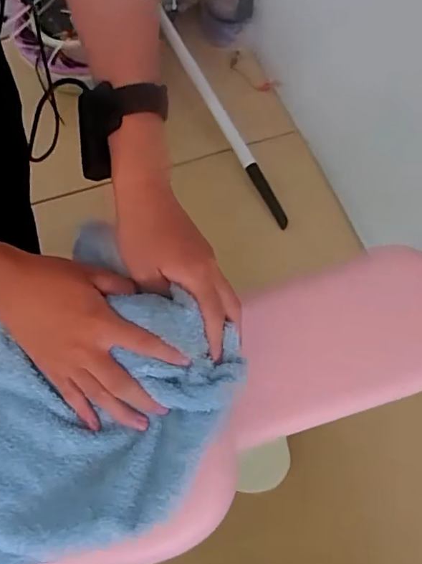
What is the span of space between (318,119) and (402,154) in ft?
0.905

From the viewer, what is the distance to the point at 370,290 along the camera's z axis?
625 mm

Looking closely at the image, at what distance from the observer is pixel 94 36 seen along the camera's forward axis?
377mm

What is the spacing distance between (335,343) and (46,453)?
367 mm

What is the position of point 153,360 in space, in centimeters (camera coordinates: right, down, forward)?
(-4.5, 6.0, 37.9)

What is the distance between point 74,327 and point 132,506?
0.469 ft

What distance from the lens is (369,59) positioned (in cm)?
118.7

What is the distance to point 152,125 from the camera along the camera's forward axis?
0.386 metres

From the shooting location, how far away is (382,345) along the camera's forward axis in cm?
59.5

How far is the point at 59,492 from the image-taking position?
0.373 meters

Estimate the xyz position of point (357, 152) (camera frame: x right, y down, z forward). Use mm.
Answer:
(313, -281, 1225)

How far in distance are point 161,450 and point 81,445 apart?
0.208 feet

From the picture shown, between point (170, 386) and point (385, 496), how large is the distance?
3.096 feet

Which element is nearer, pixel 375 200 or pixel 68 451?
pixel 68 451

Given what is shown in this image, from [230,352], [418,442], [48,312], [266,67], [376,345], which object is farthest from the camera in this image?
[266,67]

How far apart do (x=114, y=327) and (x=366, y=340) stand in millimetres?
336

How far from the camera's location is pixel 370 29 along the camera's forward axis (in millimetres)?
1171

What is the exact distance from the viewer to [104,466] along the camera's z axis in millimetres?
382

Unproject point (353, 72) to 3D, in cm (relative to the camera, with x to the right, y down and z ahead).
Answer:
(29.9, -45.3, 122.3)

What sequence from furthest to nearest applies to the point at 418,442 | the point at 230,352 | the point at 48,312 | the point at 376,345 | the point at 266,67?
the point at 266,67 > the point at 418,442 > the point at 376,345 > the point at 230,352 > the point at 48,312

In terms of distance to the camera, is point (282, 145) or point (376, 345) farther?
point (282, 145)

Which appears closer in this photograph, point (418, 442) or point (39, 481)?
point (39, 481)

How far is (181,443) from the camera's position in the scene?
379 millimetres
